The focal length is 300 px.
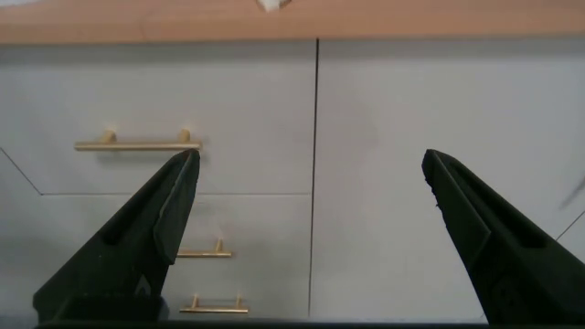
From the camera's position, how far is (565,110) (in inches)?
11.73

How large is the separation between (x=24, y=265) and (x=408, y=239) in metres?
0.680

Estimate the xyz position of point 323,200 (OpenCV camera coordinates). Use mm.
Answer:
(44, 49, 404)

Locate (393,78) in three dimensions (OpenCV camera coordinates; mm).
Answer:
(94, -79, 272)

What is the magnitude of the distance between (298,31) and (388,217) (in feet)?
0.984

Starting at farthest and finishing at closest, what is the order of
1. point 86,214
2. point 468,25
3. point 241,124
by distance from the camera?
point 86,214 > point 241,124 > point 468,25

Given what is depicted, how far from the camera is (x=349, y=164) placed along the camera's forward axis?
0.355m

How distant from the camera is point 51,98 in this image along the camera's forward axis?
28.8 cm

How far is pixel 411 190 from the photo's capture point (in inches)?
15.34

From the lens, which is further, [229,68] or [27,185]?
[27,185]

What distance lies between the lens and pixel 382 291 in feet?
2.024

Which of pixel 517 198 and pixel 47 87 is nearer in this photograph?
pixel 47 87

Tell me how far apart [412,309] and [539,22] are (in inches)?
25.97

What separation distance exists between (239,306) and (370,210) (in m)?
0.392

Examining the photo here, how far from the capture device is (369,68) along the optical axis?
0.871 ft

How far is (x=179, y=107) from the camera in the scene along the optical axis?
29.8 centimetres

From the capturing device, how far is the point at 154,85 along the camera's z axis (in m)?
0.278

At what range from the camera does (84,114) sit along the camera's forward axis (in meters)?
0.303

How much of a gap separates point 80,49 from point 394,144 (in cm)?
31.4

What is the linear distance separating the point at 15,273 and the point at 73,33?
0.577 meters

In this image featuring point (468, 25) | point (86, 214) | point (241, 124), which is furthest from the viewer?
point (86, 214)

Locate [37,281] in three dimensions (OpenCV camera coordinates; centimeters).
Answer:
(-51.2, 23.8, 60.2)
